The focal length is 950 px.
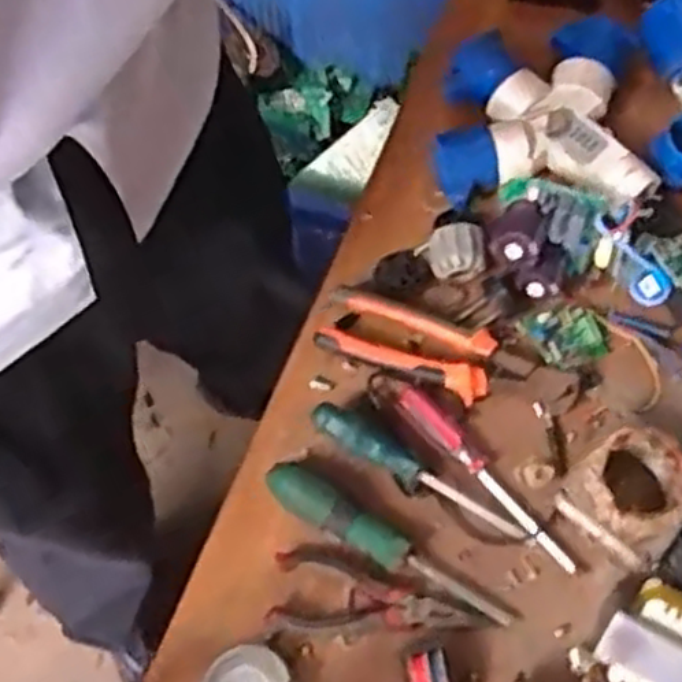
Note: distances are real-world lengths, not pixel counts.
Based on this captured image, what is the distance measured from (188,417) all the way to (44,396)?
75.8 cm

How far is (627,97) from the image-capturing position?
799 millimetres

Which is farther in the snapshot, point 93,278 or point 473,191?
point 473,191

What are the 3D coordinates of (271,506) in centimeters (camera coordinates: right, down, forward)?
(-4.8, 11.7, 67.6)

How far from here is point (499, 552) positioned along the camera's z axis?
65.6cm

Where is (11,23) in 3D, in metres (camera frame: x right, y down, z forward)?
(-0.134, -0.130, 0.400)

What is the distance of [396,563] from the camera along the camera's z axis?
0.652 meters

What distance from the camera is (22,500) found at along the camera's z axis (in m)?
0.700

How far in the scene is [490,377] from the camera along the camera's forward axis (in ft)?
2.297

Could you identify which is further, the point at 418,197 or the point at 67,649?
the point at 67,649

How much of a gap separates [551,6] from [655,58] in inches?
4.02

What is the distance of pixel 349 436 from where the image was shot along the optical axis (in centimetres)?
65.9

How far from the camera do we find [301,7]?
1.495 meters

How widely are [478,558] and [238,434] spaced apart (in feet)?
2.601

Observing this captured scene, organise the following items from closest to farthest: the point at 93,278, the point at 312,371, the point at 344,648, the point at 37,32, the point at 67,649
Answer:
1. the point at 37,32
2. the point at 93,278
3. the point at 344,648
4. the point at 312,371
5. the point at 67,649

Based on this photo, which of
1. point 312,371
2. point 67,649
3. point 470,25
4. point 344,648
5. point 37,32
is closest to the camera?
point 37,32

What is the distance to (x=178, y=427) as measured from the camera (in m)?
1.420

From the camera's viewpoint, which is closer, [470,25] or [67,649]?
[470,25]

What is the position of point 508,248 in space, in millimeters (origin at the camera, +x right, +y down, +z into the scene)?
(121, -66, 678)

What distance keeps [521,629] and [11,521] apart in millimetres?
379

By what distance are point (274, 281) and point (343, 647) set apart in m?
0.344

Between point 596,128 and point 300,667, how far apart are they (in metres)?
0.458

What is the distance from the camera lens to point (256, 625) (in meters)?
0.657
